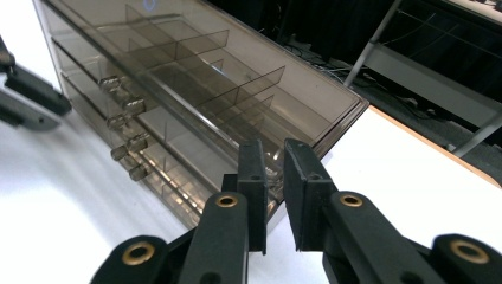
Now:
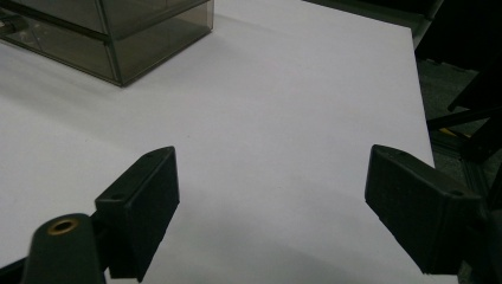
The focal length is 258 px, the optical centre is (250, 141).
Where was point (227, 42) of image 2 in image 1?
hidden
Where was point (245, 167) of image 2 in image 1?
out of view
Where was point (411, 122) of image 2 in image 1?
out of view
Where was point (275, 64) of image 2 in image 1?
hidden
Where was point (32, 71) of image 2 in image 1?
[151, 224]
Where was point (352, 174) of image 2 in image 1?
out of view
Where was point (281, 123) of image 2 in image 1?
out of view
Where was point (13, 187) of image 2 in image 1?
out of view
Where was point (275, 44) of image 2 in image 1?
hidden
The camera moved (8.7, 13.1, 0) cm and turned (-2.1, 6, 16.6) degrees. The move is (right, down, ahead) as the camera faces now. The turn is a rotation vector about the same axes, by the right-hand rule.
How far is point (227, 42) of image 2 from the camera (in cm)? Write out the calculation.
In image 1: hidden, so can't triangulate
Depth ~ 26.5 cm
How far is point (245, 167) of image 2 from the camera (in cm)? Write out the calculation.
In image 1: out of view, so can't triangulate
Depth ~ 15.1 cm
